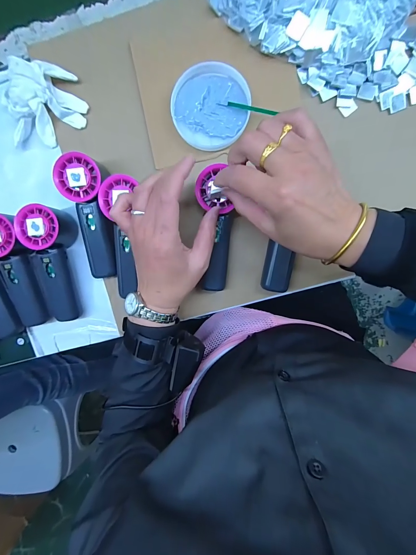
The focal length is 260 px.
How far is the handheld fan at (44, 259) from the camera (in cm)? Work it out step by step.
Edge pixels: (32, 204), (60, 321)
Real size ≈ 16.7 cm
Size in the image = √((60 − 32)² + (321 − 204)²) = 120 px
Depth = focal length × real size ÷ size in the image = 260 × 16.7 ÷ 120 = 36.2 cm
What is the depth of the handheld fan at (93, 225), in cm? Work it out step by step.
Edge pixels: (64, 153), (115, 276)
Real size ≈ 17.8 cm
Size in the image = √((115 − 64)² + (276 − 153)²) = 133 px
Depth = focal length × real size ÷ size in the image = 260 × 17.8 ÷ 133 = 34.8 cm
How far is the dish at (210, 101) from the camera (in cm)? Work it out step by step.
Edge pixels: (210, 61), (210, 151)
Real size ≈ 11.6 cm
Size in the image = 151 − 61 = 90 px
Depth = focal length × real size ÷ size in the image = 260 × 11.6 ÷ 90 = 33.5 cm
